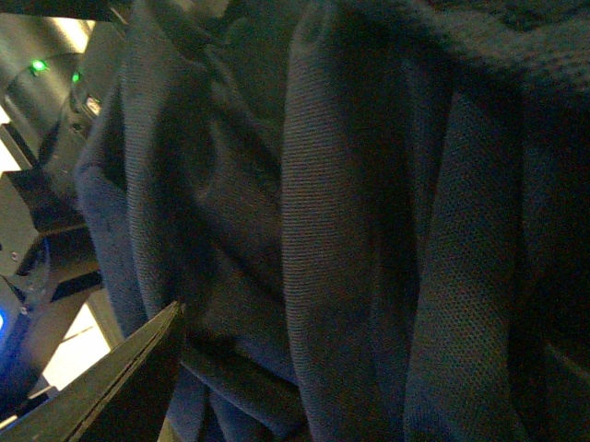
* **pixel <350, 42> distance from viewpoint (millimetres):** 74
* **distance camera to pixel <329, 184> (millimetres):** 80
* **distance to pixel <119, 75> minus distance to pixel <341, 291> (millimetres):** 20
